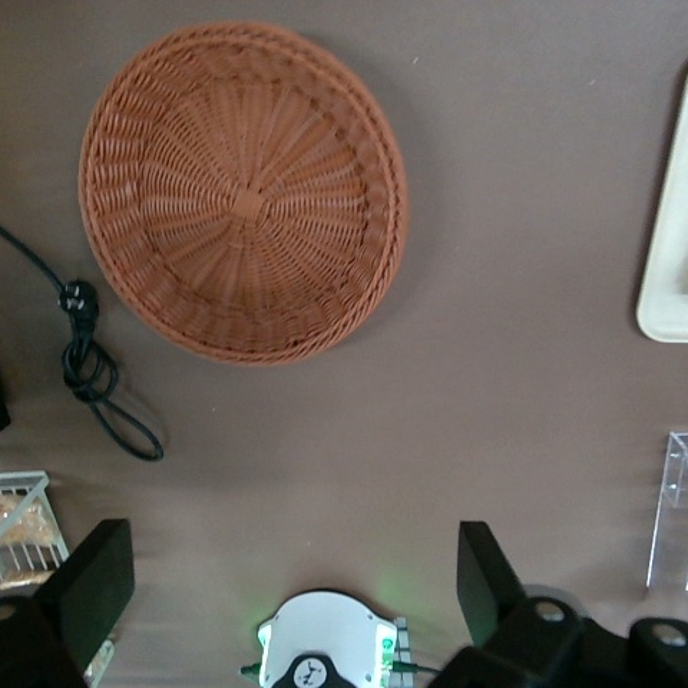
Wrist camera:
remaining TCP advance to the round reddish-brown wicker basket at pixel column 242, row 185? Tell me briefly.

0.379 m or so.

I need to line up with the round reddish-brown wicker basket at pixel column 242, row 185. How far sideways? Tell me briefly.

Maybe 0.076 m to the left.

